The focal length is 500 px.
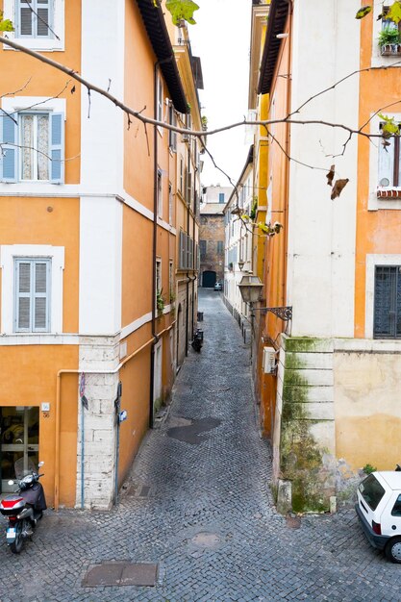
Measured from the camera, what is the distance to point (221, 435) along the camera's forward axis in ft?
47.6

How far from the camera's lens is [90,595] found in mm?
7328

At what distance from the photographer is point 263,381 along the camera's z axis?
1427cm

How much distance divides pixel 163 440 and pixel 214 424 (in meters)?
2.07

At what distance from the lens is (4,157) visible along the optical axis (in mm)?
9609

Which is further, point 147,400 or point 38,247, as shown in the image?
point 147,400

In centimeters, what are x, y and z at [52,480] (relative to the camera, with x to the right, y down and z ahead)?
(-292, 354, 980)

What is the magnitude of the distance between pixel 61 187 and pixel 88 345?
3.14 meters

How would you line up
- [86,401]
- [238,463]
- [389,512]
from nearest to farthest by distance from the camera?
1. [389,512]
2. [86,401]
3. [238,463]

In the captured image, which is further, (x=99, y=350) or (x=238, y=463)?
(x=238, y=463)

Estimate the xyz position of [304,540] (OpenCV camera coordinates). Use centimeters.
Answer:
(186, 429, 888)

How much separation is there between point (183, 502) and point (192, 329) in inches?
826

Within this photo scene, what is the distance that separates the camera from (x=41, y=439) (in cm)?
980

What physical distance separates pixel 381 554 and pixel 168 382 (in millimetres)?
10855

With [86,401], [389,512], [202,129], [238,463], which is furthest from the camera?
[202,129]

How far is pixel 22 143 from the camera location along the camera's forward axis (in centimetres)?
989

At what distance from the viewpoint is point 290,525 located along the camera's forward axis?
9430 millimetres

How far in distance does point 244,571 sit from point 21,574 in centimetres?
352

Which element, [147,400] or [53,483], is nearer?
[53,483]

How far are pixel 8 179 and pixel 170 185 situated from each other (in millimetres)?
9804

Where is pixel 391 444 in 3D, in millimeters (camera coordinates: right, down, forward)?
(3903, 2932, 10125)

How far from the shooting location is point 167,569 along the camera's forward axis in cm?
802

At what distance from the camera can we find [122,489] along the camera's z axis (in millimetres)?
10836
